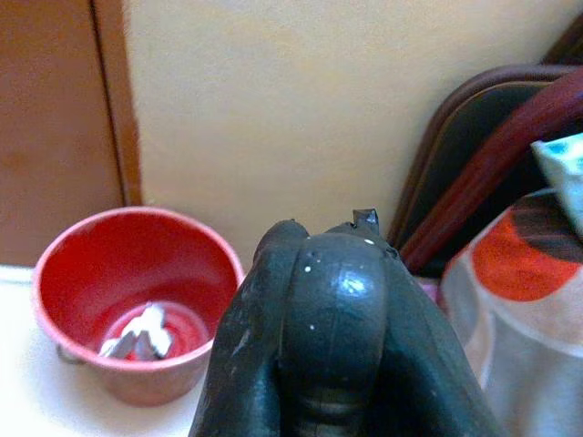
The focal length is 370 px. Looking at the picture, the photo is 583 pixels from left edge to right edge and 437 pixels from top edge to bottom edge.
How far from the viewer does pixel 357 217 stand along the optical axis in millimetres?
95

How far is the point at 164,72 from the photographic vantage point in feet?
1.611

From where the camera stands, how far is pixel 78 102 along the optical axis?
52.4cm

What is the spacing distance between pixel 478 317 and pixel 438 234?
13.0 centimetres

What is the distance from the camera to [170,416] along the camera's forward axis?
694mm

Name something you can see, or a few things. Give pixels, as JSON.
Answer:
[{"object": "red bucket", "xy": [138, 272]}]

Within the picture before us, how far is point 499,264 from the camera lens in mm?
443

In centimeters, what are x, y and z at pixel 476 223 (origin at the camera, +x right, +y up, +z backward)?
(25.5, -1.1, -50.6)

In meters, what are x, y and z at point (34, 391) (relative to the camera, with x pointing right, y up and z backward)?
(-0.476, -0.325, -0.682)

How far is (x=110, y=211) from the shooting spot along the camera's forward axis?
61.8 centimetres

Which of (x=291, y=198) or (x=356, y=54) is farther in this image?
(x=291, y=198)

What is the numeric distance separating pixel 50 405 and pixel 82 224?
356 millimetres

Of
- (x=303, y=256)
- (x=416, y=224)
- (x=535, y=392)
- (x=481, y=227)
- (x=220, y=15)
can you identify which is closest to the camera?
(x=303, y=256)

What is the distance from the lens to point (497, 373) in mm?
423

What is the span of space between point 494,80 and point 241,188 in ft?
1.327

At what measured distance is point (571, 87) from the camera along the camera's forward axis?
38.4 centimetres

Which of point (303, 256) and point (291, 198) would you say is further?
point (291, 198)

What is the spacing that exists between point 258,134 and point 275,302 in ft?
1.703
